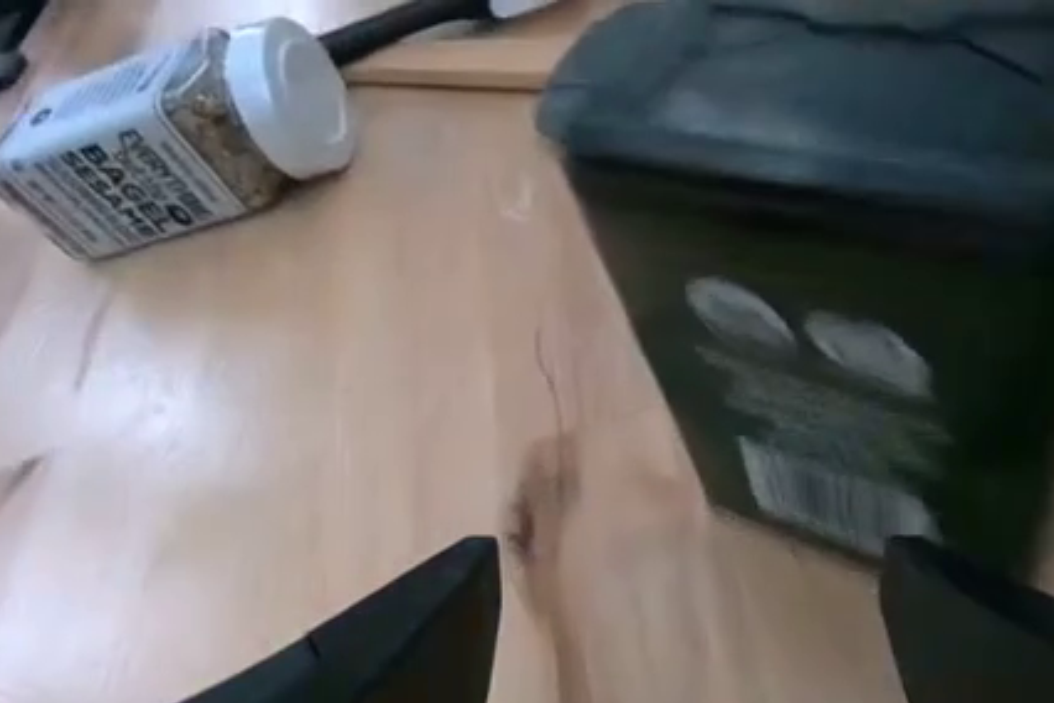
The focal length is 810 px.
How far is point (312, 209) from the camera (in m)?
0.251
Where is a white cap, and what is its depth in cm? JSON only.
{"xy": [283, 75], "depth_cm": 23.3}
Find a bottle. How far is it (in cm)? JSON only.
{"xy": [162, 147], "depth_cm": 23.8}
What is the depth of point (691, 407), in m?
0.113
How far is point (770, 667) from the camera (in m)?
0.132
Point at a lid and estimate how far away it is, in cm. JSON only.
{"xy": [926, 102], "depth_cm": 6.9}
